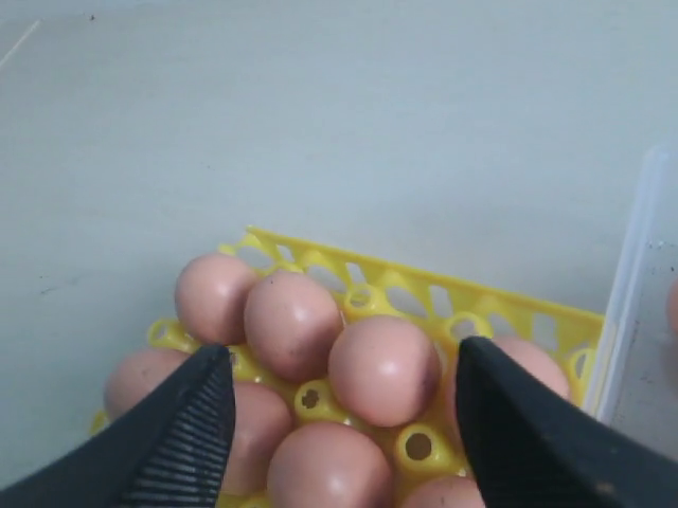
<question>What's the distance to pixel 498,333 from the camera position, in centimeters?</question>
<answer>23.9 cm</answer>
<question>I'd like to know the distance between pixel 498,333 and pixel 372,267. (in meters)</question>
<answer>0.066 m</answer>
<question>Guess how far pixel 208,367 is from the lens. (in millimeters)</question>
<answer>103 mm</answer>
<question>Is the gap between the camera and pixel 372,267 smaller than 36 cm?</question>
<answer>Yes</answer>
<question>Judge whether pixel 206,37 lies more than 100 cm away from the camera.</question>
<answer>No</answer>
